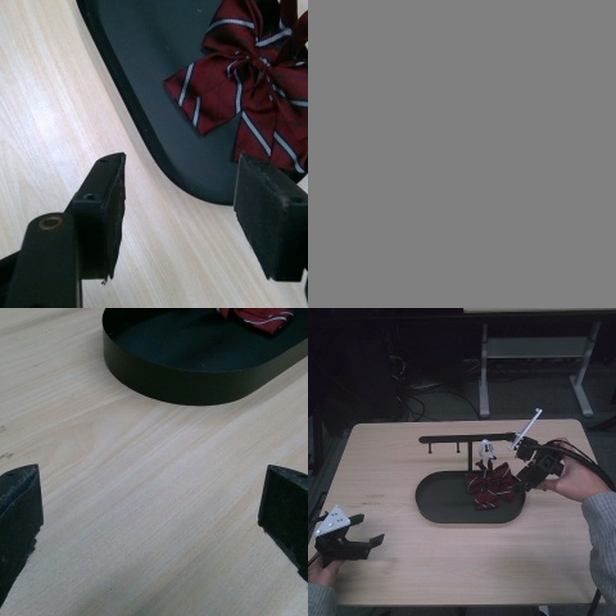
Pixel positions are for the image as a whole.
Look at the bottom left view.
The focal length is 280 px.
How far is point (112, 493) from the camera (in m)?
0.173
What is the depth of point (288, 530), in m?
0.083
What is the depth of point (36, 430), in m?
0.203
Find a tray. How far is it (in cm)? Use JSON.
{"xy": [200, 379], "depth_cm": 20.3}
